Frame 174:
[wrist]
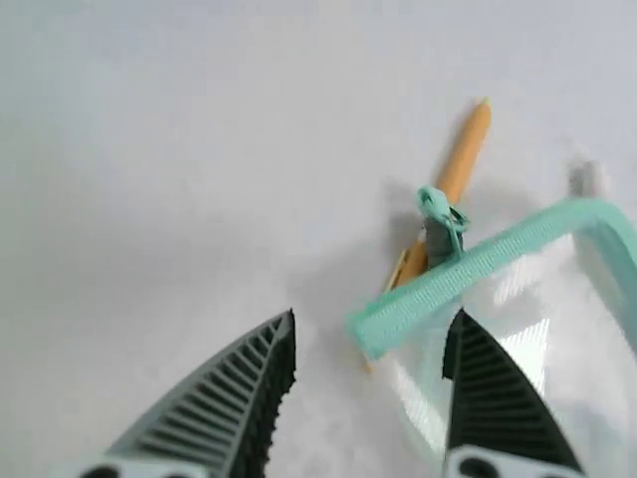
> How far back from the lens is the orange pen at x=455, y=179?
22.1 centimetres.
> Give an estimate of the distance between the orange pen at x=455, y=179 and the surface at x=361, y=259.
6.0 centimetres.
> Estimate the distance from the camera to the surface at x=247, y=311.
21.9 centimetres.
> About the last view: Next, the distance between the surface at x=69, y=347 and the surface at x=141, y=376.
3.8 centimetres.
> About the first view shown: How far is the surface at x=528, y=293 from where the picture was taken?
21.9 centimetres.
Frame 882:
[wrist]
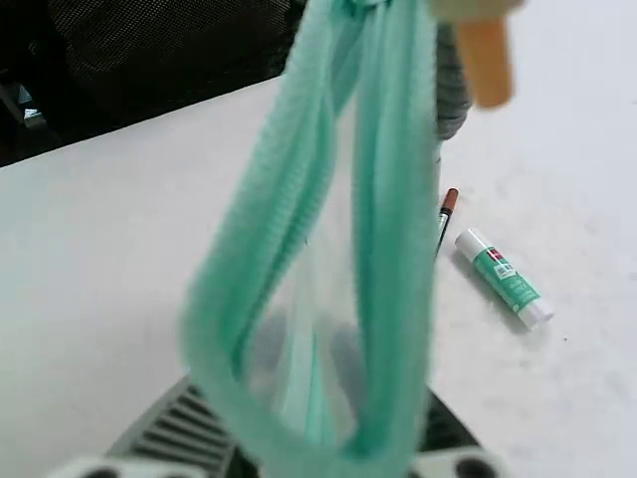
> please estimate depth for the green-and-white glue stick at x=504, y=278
30.2 centimetres.
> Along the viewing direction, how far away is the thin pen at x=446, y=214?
35.3 centimetres.
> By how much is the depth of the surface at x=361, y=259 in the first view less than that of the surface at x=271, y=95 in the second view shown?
25.6 centimetres.
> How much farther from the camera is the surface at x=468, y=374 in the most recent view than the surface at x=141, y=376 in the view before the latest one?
6.3 centimetres.
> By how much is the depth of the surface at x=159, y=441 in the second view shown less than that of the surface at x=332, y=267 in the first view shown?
15.5 centimetres.
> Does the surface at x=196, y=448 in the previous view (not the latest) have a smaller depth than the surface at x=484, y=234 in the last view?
Yep.
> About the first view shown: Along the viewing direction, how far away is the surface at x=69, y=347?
21.8 centimetres.
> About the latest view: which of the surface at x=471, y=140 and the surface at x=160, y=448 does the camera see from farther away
The surface at x=471, y=140.
